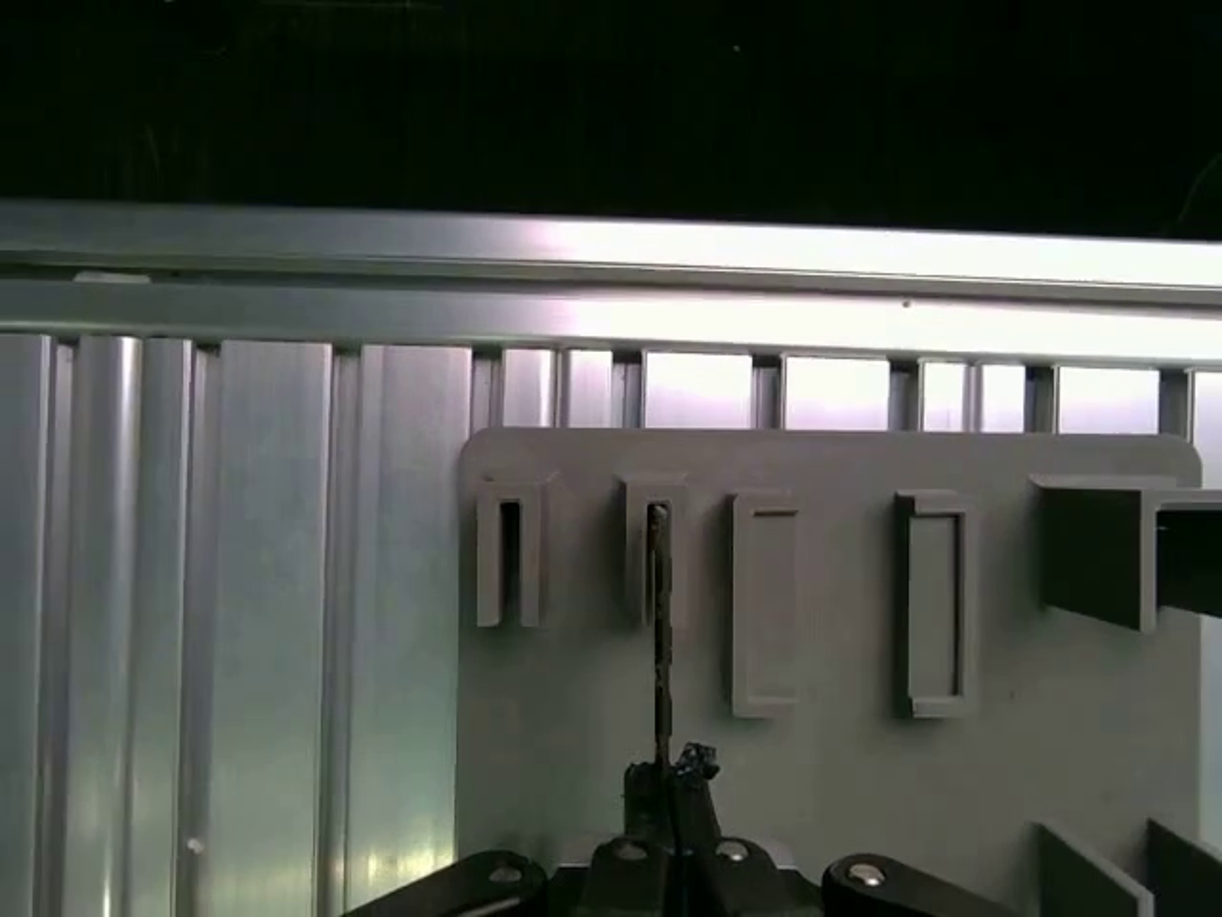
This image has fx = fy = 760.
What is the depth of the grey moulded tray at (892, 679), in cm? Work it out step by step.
Physical size ≈ 20.8 cm
Edges: (460, 667), (1199, 677)
Size in the image = √((1199 - 460)² + (677 - 667)²) = 739 px
Distance from the camera = focal length · physical size / size in the image = 760 · 20.8 / 739 = 21.4 cm
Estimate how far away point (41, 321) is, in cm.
20.8
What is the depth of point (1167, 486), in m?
0.21
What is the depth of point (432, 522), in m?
0.21
